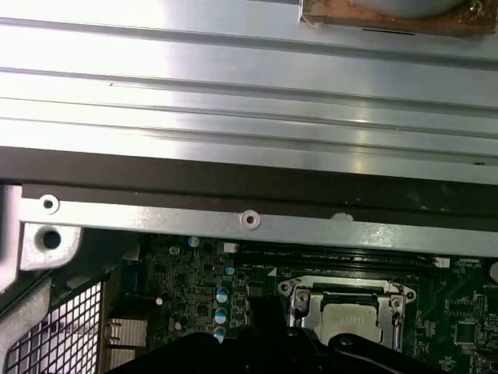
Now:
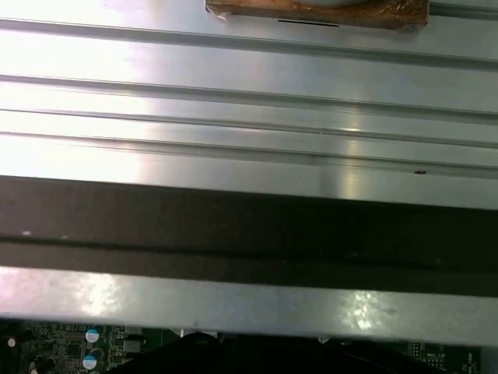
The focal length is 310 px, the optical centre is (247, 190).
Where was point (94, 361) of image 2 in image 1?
[224, 317]
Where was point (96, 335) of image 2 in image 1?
[225, 296]
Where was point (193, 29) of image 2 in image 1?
[288, 37]
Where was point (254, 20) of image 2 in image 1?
[341, 29]
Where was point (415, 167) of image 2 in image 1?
[476, 160]
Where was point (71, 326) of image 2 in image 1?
[199, 289]
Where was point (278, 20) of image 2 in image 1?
[362, 29]
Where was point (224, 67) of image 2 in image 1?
[315, 71]
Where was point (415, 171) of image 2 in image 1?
[474, 163]
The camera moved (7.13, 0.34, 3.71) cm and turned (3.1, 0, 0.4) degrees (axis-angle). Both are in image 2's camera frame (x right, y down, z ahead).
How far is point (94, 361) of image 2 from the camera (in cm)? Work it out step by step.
Same point in image 1: (224, 317)
Lens distortion: small
With the camera's turn undone = (224, 317) rotated by (-3.1, 0, -0.4) degrees = (224, 337)
Disparity in x = 224 - 94 = 130 px
Pixels from centre = 224 - 247 = -23 px
Depth = (focal length × move right - pixels from centre × move ahead) / disparity = (310 × 7.13 - (-23) × 3.71) / 130 = (2210.3 - (-85.33)) / 130 = 2295.63 / 130 = 17.7 cm
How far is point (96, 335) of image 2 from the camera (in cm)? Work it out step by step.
Same point in image 1: (225, 296)
Lens distortion: small
With the camera's turn undone = (225, 296) rotated by (-3.1, 0, -0.4) degrees = (225, 315)
Disparity in x = 225 - 96 = 129 px
Pixels from centre = 225 - 247 = -22 px
Depth = (focal length × move right - pixels from centre × move ahead) / disparity = (310 × 7.13 - (-22) × 3.71) / 129 = (2210.3 - (-81.62)) / 129 = 2291.92 / 129 = 17.8 cm
